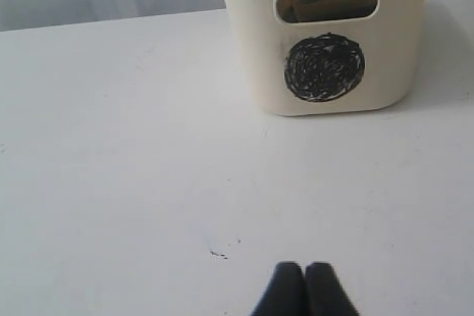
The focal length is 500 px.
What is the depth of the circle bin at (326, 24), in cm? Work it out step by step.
True span: about 13.9 cm
Edge pixels: (232, 29), (420, 29)
Apparent span = 420 - 232 = 188 px
Depth = focal length * true span / apparent span = 500 * 13.9 / 188 = 37.0 cm
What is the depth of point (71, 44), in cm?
62.8
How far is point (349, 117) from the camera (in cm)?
42.1
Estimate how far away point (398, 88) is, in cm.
40.1
